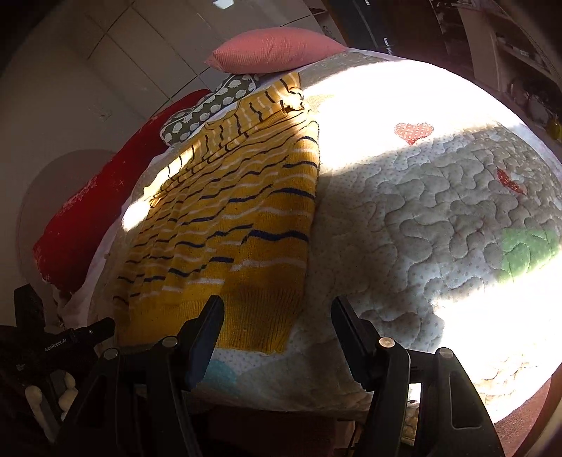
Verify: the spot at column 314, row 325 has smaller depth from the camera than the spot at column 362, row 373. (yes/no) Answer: no
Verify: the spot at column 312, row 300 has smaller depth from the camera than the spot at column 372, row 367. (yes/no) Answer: no
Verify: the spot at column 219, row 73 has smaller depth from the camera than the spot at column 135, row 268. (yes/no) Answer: no
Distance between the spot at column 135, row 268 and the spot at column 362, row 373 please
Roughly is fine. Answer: 37 cm
